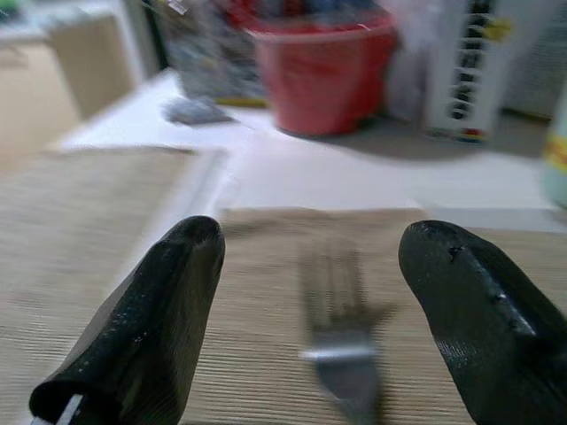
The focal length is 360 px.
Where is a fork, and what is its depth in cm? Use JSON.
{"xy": [341, 353], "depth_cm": 13.8}
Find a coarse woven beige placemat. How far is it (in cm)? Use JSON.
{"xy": [252, 378], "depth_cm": 13.6}
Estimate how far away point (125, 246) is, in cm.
21.1
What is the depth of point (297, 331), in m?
0.150
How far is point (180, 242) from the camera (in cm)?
7.8
